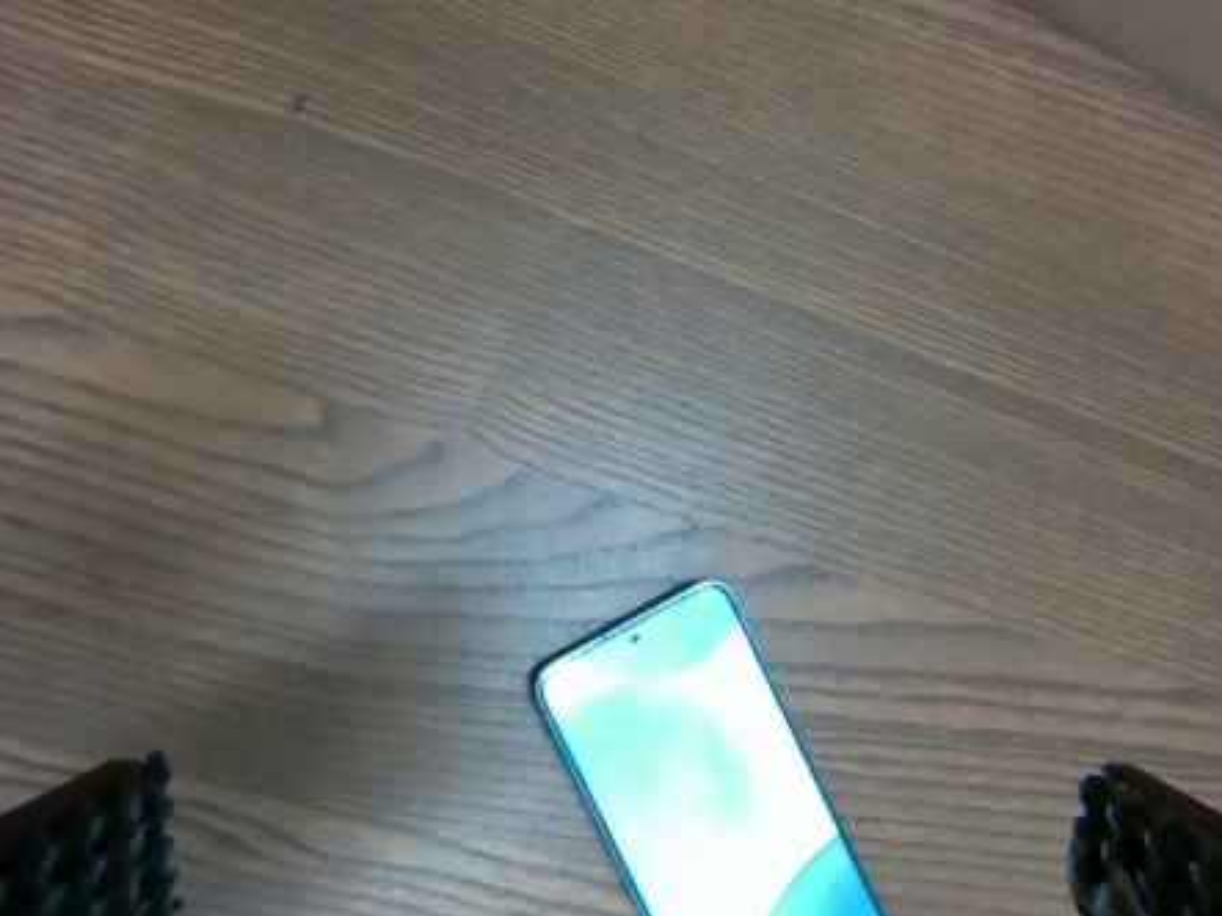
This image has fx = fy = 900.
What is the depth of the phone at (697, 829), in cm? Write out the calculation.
True size ~ 7.4 cm
Endpoints: (618, 867), (815, 774)
Size in pixels = sqrt((815 - 618)**2 + (867 - 774)**2) = 218 px
Distance from the camera = focal length * true size / size in pixels = 900 * 7.4 / 218 = 30.6 cm
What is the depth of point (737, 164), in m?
0.334
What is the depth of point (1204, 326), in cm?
38.4
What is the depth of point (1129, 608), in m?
0.360
